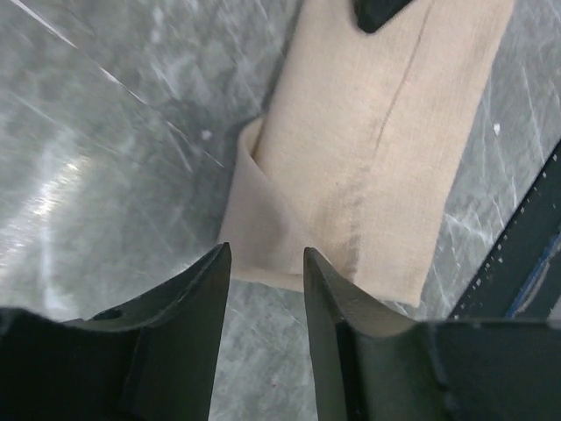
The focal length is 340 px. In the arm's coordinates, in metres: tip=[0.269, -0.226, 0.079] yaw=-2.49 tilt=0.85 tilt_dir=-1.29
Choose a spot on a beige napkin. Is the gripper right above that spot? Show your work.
Beige napkin: pixel (345, 173)
Where the gripper would land: (237, 235)
Offset right in the image ≈ 0.075 m
Offset up in the image ≈ 0.036 m
Image right, in the arm's axes = (cos(yaw), sin(yaw)) = (cos(-2.49), sin(-2.49)) = (-0.795, -0.606)
Image up, in the arm's axes = (-sin(yaw), cos(yaw)) = (0.606, -0.795)
Move = offset right · image right + offset up · image up = 0.075 · (-0.795, -0.606) + 0.036 · (0.606, -0.795) = (-0.038, -0.074) m
Goal = tip + move = (0.269, -0.226) + (-0.038, -0.074) = (0.231, -0.300) m
Length of the move = √((-0.038)² + (-0.074)²) = 0.083 m
Lined up (within 0.02 m)? 0.083 ≥ 0.02, so no
